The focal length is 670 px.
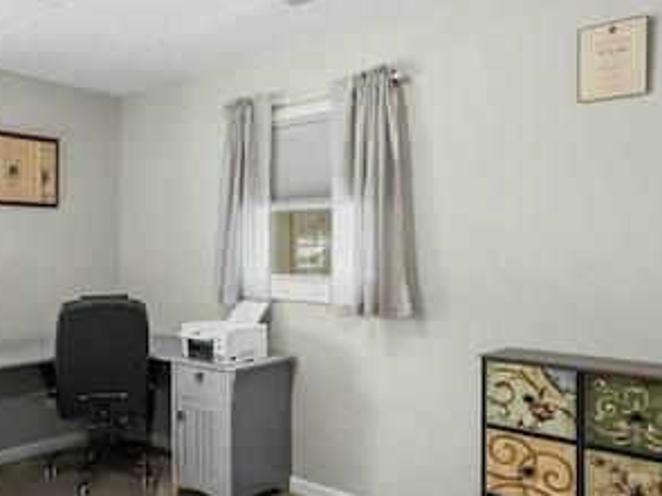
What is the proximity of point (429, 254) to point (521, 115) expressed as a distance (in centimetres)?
69

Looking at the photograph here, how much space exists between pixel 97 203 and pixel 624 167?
305 cm

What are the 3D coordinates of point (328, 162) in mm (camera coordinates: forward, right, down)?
(3543, -34, -440)

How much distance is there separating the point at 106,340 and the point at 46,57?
1.62m

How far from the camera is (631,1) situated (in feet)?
8.99

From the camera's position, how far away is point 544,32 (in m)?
2.92

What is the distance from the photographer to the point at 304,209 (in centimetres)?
364

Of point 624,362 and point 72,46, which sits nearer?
point 624,362

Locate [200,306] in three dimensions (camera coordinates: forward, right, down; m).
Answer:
(4.02, -0.80, 0.35)

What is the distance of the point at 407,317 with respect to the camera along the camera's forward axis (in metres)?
3.20

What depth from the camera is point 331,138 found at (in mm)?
3490

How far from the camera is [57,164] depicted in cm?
403

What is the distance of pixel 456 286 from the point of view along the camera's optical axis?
122 inches

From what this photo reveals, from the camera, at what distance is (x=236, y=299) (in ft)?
12.2

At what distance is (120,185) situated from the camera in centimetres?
445

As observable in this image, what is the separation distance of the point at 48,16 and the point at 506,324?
7.99 ft

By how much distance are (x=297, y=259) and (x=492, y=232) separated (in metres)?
1.08

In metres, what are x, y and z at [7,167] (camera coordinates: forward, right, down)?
(3.73, -1.92, -0.49)

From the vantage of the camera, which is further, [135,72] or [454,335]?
[135,72]

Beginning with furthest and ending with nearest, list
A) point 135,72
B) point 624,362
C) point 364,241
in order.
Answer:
point 135,72 → point 364,241 → point 624,362

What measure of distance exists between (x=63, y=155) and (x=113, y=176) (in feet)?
1.35

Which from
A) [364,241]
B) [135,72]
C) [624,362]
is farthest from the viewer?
[135,72]
